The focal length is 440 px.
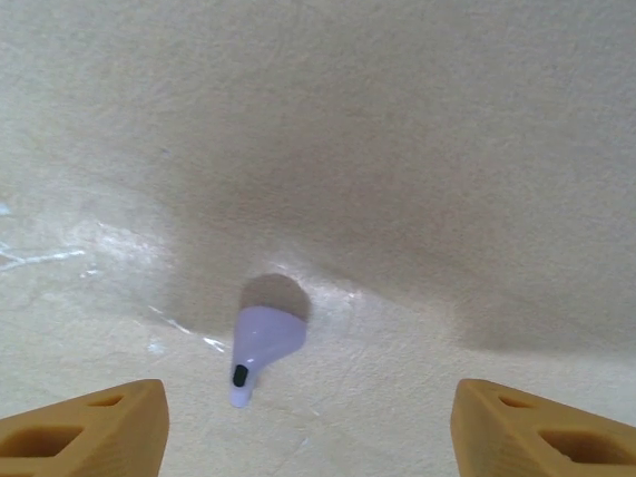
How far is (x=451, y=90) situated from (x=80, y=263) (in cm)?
9.1

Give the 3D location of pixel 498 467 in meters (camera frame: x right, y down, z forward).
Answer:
(0.030, 0.039, 0.074)

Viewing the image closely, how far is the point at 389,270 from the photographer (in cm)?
9.9

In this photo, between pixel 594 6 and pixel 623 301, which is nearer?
pixel 594 6

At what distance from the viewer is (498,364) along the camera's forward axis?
10.8 cm

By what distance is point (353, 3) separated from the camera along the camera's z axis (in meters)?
0.08

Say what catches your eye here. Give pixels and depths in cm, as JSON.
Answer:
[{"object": "table", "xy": [456, 144], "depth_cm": 8.7}]

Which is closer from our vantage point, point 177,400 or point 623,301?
point 623,301

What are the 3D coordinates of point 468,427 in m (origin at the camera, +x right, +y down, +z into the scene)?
(0.030, 0.037, 0.087)

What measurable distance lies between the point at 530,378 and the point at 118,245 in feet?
0.34

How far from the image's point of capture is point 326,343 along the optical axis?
0.11 meters

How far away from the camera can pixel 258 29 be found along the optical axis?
3.19 inches

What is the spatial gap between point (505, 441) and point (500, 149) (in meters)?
0.05

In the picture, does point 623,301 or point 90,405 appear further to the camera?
point 623,301

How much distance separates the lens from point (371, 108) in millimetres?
85

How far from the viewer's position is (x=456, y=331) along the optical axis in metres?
0.10

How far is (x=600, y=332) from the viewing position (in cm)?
10.2
